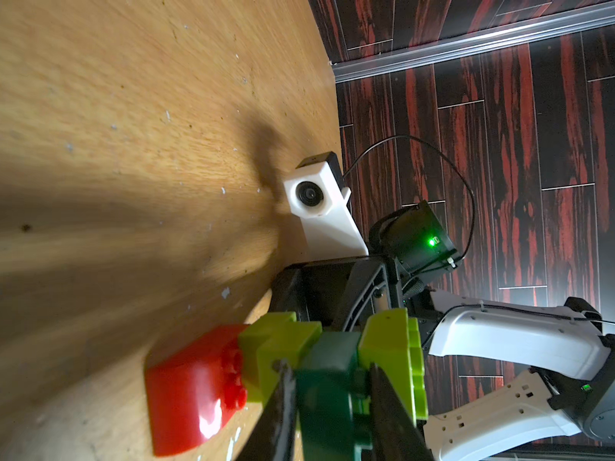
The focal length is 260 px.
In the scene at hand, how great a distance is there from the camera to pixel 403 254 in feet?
0.79

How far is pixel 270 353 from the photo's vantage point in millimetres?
117

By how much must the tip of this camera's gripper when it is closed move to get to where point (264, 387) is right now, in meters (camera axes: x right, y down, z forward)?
(-0.027, 0.015, 0.025)

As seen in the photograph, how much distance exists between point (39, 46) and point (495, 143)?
785 mm

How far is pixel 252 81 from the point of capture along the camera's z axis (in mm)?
216

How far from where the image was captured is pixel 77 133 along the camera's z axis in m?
0.09

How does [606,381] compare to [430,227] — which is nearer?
[430,227]

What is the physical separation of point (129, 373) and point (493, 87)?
2.747ft

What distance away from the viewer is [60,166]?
85 millimetres

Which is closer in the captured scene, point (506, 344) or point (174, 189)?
point (174, 189)

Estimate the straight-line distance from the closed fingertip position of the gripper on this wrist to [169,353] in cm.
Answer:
7.0

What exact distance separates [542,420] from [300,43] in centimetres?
57.1

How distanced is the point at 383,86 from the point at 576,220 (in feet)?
1.88

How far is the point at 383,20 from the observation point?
554mm

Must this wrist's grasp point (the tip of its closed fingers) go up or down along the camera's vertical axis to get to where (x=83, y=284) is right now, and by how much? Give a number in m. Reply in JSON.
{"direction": "up", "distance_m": 0.036}

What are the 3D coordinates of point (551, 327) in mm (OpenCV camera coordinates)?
(268, 100, 261)

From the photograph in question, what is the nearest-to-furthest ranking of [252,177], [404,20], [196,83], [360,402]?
[360,402]
[196,83]
[252,177]
[404,20]

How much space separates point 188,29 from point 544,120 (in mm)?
792

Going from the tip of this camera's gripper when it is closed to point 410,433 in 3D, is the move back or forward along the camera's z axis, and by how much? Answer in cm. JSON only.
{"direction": "back", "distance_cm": 3.2}

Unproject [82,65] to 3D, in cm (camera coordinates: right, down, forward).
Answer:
(-7.5, -5.2, 9.4)

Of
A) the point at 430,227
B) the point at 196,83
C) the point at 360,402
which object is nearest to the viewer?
the point at 360,402

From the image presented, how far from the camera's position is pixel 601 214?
55.8 centimetres

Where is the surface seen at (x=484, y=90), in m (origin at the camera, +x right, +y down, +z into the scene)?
(0.450, -0.332, 0.623)

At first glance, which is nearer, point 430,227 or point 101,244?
point 101,244

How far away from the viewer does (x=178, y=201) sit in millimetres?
129

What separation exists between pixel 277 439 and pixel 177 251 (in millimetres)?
90

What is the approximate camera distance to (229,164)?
0.17 meters
